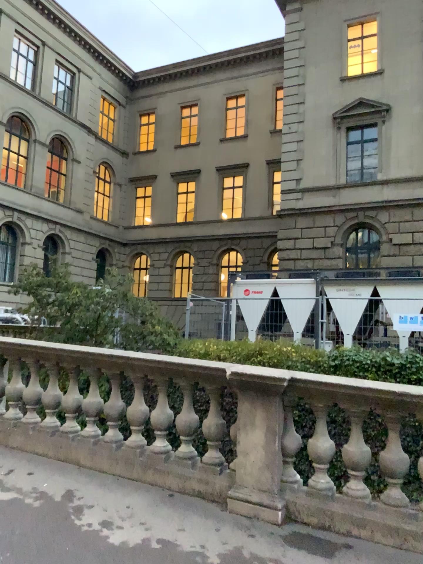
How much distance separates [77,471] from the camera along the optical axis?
4.06 meters

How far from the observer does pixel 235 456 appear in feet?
11.9

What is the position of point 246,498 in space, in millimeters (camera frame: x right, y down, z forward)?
(267, 1643, 3477)

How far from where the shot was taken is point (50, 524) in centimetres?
311

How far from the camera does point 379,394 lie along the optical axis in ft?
10.7

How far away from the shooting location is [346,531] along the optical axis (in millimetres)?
3250

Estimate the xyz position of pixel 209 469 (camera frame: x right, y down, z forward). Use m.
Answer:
(-0.01, 1.57, 3.81)

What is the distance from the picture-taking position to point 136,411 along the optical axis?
164 inches

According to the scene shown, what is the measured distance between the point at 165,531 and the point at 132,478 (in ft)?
2.91

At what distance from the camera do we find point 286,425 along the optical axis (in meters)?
3.59

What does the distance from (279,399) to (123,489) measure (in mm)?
1454

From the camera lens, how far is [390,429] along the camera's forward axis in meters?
3.26

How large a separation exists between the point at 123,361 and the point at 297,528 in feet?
6.41

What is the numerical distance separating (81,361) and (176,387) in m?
1.01

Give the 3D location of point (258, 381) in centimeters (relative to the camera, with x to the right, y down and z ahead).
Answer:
(36, 80, 357)

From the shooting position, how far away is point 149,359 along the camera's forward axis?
412 centimetres
